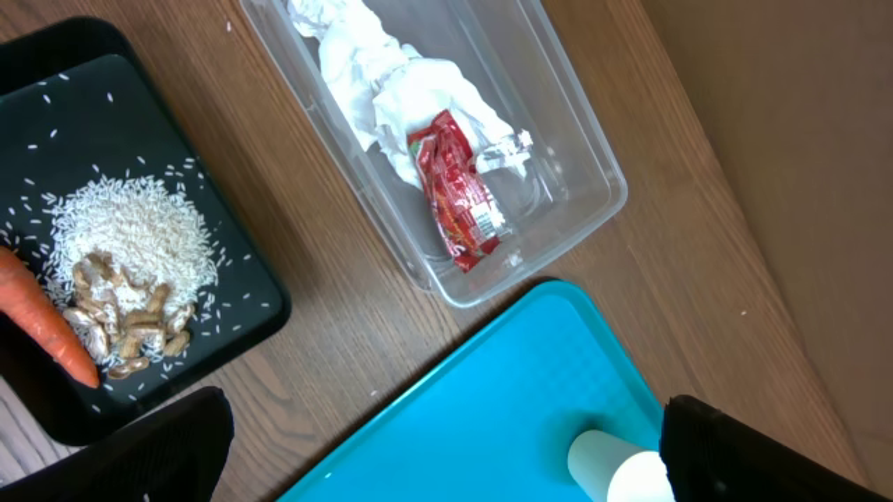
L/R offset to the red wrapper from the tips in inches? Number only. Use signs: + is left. -0.7
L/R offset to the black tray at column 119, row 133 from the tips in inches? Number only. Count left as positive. 10.3
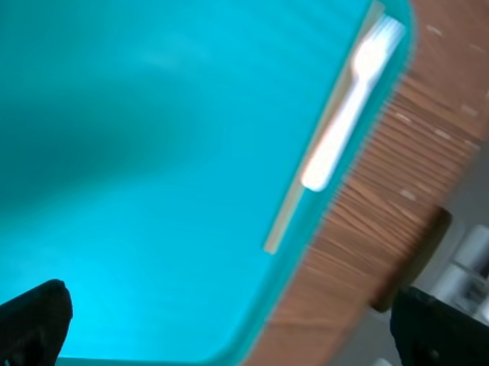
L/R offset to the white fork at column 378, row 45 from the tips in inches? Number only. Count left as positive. -4.9
